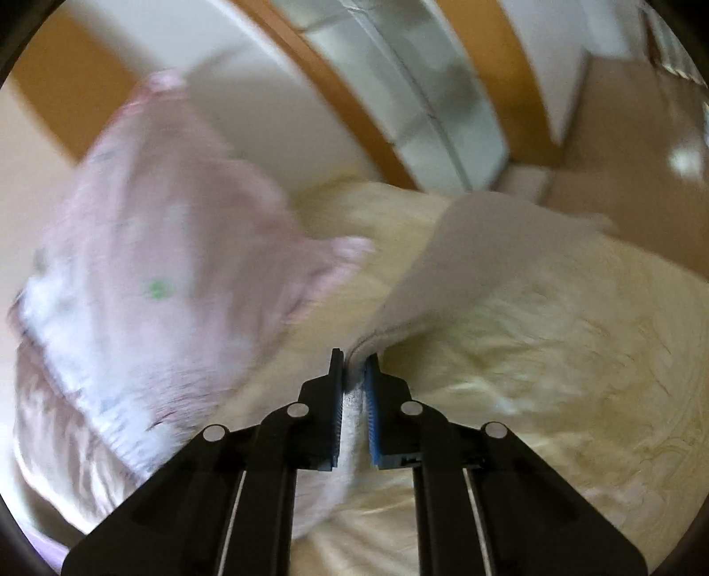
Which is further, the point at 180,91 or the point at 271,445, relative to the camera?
the point at 180,91

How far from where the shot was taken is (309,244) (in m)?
0.28

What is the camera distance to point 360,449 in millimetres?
118

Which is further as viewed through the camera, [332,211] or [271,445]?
[332,211]

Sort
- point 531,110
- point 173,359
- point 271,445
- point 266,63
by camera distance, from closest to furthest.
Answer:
point 271,445
point 173,359
point 266,63
point 531,110

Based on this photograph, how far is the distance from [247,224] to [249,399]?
0.16 metres

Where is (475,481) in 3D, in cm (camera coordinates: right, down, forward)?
(3.2, 5.1, 5.4)

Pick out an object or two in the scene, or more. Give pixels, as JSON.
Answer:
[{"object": "cream patterned bedspread", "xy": [576, 381]}]

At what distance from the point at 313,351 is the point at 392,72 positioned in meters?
0.89

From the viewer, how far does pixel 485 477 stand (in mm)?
51

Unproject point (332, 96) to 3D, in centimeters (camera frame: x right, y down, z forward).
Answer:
(-3.6, -31.0, 36.1)

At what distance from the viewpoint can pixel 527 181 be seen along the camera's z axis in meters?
0.99

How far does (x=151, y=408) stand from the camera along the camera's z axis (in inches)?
8.23

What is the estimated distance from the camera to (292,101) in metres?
0.34

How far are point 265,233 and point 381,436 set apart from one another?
0.23m

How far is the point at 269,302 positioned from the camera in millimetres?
242

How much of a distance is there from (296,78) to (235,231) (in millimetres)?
286

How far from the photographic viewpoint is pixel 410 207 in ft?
0.83
